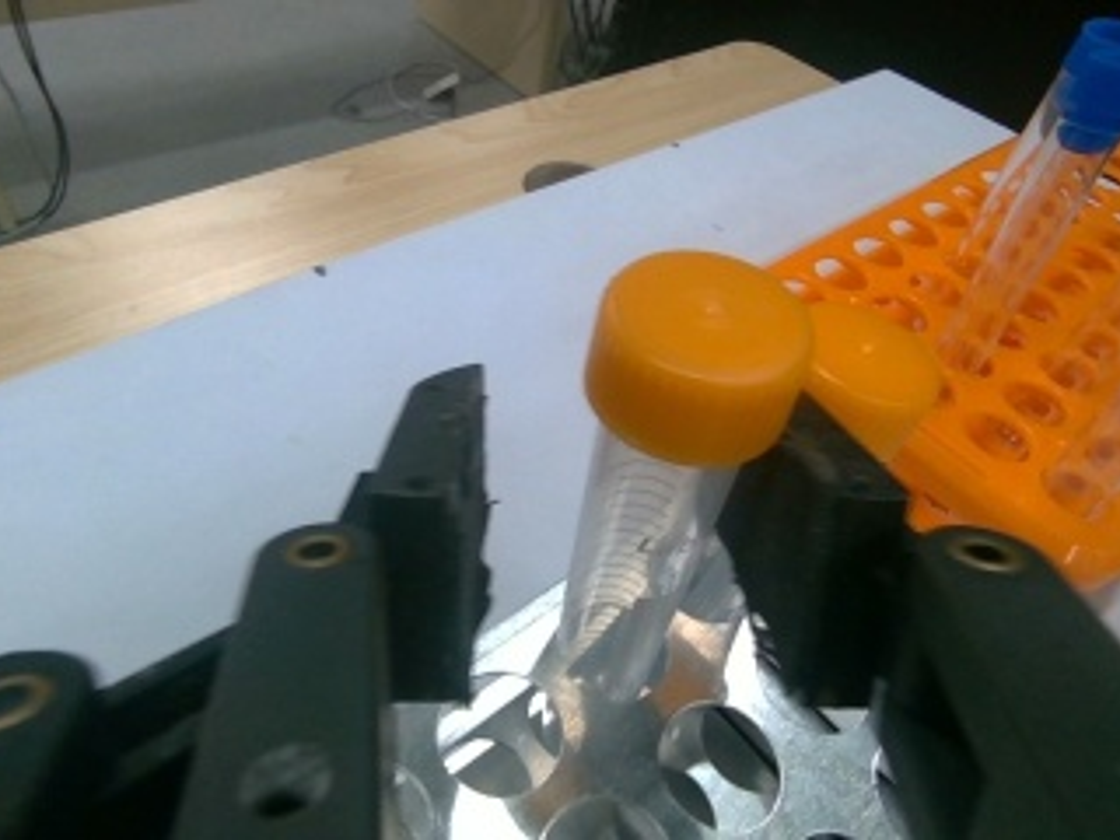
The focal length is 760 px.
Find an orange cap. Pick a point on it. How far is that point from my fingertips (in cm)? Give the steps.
Where the fingertips would meet: pixel (591, 433), depth ~ 11.2 cm
Orange cap: pixel (701, 341), depth ~ 7.8 cm
Ahead = object depth - fingertip depth = 7.8 - 11.2 = -3.4 cm
Right of the fingertips ~ 0.8 cm
Down from the fingertips ~ -1.0 cm
Total distance = sqrt(ahead**2 + right**2 + down**2) = sqrt((-3.4)**2 + 0.8**2 + (-1.0)**2) = 3.6 cm
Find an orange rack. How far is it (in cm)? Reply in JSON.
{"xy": [1002, 425], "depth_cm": 20.7}
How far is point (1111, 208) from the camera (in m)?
0.293
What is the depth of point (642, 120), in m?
0.443
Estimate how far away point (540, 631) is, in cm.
12.4
